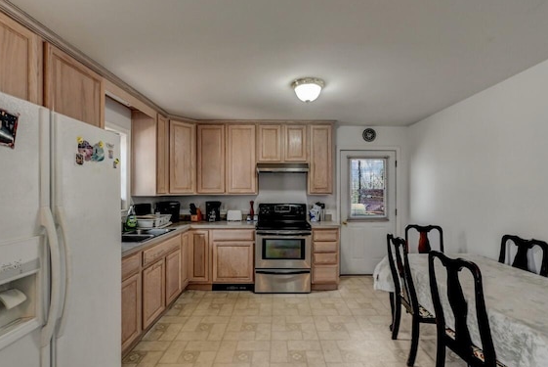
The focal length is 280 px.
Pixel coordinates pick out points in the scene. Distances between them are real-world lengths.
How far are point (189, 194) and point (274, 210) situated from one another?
1.25 m

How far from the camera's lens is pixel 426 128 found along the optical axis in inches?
149

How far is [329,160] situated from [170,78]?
7.84ft

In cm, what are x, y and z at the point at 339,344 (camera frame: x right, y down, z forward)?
(58, 142, 239)

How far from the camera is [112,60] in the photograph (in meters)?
2.17

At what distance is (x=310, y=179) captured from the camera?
4.04 meters

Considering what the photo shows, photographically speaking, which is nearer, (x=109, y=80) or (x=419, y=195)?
(x=109, y=80)

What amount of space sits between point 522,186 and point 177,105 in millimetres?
3532

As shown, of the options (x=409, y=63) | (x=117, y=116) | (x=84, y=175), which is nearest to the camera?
(x=84, y=175)

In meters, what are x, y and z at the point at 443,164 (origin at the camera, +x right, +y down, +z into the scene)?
(2.09, -0.23, 3.36)

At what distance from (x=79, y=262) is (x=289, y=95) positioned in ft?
7.63

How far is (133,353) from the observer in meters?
2.30

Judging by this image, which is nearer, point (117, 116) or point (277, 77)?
point (277, 77)

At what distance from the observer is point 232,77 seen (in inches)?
97.9

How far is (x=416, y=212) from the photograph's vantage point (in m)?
4.02

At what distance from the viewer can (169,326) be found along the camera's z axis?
8.99 ft

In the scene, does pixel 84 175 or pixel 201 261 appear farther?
pixel 201 261

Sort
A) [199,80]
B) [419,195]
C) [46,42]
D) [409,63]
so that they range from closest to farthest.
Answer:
[46,42], [409,63], [199,80], [419,195]

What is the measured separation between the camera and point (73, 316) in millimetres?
1372

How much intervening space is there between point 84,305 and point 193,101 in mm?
2342

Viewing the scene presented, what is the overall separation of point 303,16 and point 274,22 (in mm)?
175

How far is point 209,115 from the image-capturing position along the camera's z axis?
12.5ft

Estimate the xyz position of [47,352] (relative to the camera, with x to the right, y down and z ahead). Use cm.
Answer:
(-100, 75, 122)
